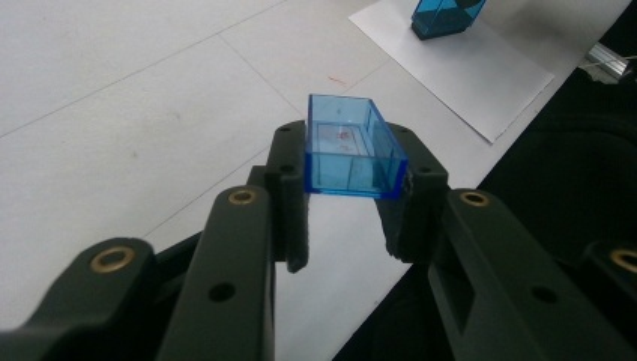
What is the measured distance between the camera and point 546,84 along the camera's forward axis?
27.0cm

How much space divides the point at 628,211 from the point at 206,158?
0.928ft

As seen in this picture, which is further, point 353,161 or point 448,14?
point 448,14

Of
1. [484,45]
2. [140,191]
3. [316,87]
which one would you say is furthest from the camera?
[484,45]

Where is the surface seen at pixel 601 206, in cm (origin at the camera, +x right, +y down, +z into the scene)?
(19.8, 1.8, 22.7)

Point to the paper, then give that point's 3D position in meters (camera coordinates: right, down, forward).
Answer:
(467, 68), at (0.120, -0.090, 0.261)

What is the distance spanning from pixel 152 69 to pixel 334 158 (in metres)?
0.175

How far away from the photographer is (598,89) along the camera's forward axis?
0.310m

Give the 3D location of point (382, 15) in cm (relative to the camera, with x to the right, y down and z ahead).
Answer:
(5.3, -13.6, 26.8)

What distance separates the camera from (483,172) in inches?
8.70

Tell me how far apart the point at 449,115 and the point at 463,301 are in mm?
190

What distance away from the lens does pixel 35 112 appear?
0.181 metres

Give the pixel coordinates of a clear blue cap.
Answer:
(353, 148)

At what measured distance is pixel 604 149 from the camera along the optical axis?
236mm

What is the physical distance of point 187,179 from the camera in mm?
181

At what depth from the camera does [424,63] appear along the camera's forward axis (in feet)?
0.832

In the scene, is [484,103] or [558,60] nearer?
[484,103]

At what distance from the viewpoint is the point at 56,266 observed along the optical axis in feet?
0.499

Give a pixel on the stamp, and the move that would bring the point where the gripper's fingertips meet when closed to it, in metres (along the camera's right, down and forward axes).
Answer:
(446, 17), offset (0.094, -0.121, 0.141)

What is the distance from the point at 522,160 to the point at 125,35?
0.287 metres
